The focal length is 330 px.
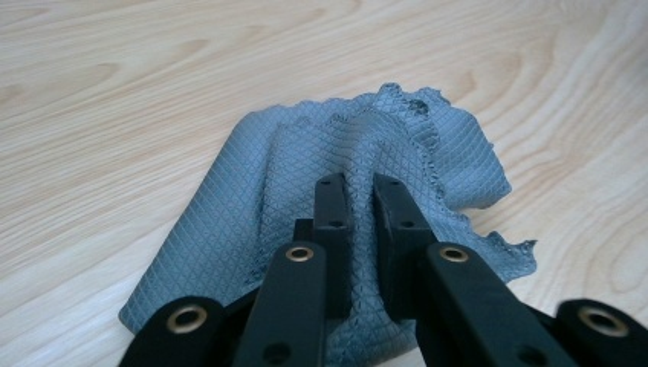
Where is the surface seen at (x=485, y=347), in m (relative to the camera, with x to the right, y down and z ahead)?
(0.023, 0.024, 0.047)

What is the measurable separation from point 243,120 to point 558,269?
0.152 meters

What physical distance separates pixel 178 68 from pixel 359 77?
0.101m

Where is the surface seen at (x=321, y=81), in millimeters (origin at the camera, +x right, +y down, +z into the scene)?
(-1, -58, 187)

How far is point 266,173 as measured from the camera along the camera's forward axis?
4.91 inches

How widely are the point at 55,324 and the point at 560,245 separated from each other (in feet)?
0.646

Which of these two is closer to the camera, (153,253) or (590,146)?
(153,253)

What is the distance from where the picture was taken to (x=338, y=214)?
0.264ft

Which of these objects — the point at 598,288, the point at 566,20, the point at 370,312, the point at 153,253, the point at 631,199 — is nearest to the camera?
the point at 370,312

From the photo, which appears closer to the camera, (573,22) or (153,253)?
(153,253)

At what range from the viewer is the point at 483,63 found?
0.219 metres

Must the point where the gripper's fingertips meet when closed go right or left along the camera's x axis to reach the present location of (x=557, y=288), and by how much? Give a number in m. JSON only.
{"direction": "right", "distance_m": 0.086}

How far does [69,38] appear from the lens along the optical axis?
17.9 centimetres

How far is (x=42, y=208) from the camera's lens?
12.6 cm

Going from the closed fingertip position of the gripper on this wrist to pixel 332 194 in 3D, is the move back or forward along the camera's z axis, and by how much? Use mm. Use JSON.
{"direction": "back", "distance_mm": 24}

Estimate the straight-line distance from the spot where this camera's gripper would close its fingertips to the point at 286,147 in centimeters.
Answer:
3.8

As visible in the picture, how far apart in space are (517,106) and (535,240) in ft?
0.301

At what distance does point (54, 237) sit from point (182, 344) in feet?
0.339

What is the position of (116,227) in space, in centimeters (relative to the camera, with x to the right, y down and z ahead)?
(-7.9, 1.6, 12.6)

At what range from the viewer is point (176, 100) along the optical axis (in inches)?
6.51

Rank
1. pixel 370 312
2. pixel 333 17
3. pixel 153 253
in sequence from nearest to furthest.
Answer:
pixel 370 312, pixel 153 253, pixel 333 17

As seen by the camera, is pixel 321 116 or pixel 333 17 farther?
pixel 333 17

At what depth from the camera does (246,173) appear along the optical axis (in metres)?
0.125

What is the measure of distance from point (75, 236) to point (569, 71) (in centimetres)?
29.7

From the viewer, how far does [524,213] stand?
0.155m

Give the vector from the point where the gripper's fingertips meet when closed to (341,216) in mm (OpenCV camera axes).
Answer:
(-5, 0, -34)

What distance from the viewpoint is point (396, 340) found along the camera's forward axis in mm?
80
